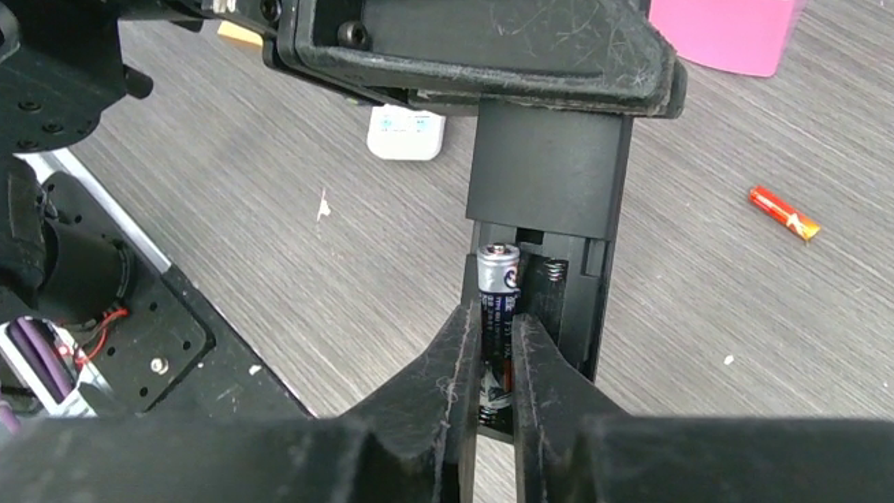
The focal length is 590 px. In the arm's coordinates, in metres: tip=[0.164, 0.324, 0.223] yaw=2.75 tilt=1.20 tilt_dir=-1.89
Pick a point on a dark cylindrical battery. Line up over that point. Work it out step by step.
Dark cylindrical battery: pixel (499, 279)
Spot straight below the gripper: (495, 323)
Offset right in the image ≈ 0.004 m
Offset up in the image ≈ 0.007 m
Image right, in the arm's axes = (cos(yaw), sin(yaw)) = (cos(2.75), sin(2.75)) = (-0.924, 0.382)
Image up, in the arm's axes = (-sin(yaw), cos(yaw)) = (-0.382, -0.924)
Move = offset right · image right + offset up · image up = 0.004 · (-0.924, 0.382) + 0.007 · (-0.382, -0.924) = (-0.006, -0.005) m
Goal = tip + move = (0.164, 0.324) + (-0.006, -0.005) = (0.158, 0.319) m
Distance to move = √((-0.006)² + (-0.005)²) = 0.008 m
Lined up to begin with (within 0.02 m)? 0.008 < 0.02, so yes
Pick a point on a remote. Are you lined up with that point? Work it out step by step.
Remote: pixel (548, 175)
Spot straight below the gripper: (495, 323)
Offset right in the image ≈ 0.016 m
Offset up in the image ≈ 0.032 m
Image right, in the arm's axes = (cos(yaw), sin(yaw)) = (cos(2.75), sin(2.75)) = (-0.924, 0.382)
Image up, in the arm's axes = (-sin(yaw), cos(yaw)) = (-0.382, -0.924)
Move = offset right · image right + offset up · image up = 0.016 · (-0.924, 0.382) + 0.032 · (-0.382, -0.924) = (-0.027, -0.023) m
Goal = tip + move = (0.164, 0.324) + (-0.027, -0.023) = (0.137, 0.301) m
Distance to move = √((-0.027)² + (-0.023)²) = 0.035 m
Lined up (within 0.02 m)? 0.035 ≥ 0.02, so no
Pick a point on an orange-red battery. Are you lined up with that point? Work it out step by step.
Orange-red battery: pixel (783, 213)
Spot straight below the gripper: (495, 323)
Offset right in the image ≈ 0.127 m
Offset up in the image ≈ 0.098 m
Image right, in the arm's axes = (cos(yaw), sin(yaw)) = (cos(2.75), sin(2.75)) = (-0.924, 0.382)
Image up, in the arm's axes = (-sin(yaw), cos(yaw)) = (-0.382, -0.924)
Move = offset right · image right + offset up · image up = 0.127 · (-0.924, 0.382) + 0.098 · (-0.382, -0.924) = (-0.155, -0.042) m
Goal = tip + move = (0.164, 0.324) + (-0.155, -0.042) = (0.009, 0.282) m
Distance to move = √((-0.155)² + (-0.042)²) = 0.161 m
Lined up (within 0.02 m)? 0.161 ≥ 0.02, so no
